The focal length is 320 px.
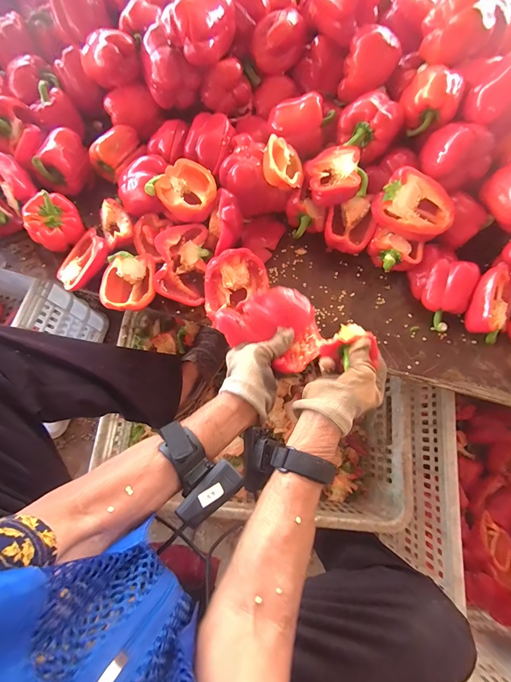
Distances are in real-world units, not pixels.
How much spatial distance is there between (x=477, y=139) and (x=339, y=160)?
19.1cm

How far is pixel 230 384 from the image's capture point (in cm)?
38.1

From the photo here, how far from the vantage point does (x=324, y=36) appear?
0.535 m

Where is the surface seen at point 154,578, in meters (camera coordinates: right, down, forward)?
(-0.080, 0.187, 0.254)

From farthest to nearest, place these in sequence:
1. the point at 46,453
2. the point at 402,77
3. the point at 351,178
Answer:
the point at 402,77 > the point at 351,178 > the point at 46,453

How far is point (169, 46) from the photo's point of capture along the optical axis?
0.489m

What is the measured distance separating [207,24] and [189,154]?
0.577 ft

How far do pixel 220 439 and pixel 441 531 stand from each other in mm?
440

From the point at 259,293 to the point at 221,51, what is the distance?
1.322 ft

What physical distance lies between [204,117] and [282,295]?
34.2 centimetres

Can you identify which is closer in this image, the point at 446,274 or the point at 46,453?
the point at 46,453

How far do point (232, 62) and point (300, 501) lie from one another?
65.4cm

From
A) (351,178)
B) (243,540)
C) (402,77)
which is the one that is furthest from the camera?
(402,77)

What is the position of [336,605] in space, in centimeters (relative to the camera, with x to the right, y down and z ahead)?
(9.4, 30.8, 37.4)

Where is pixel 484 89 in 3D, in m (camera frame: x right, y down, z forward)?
(0.318, -0.349, 0.446)

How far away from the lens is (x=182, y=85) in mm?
523

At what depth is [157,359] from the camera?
0.556 metres

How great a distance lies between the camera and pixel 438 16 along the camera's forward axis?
0.471m

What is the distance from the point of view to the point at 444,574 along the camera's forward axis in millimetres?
501

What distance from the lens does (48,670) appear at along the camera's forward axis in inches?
6.93

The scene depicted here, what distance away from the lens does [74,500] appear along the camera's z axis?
0.918 feet

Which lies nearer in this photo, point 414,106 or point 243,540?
point 243,540

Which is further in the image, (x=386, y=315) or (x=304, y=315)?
(x=386, y=315)
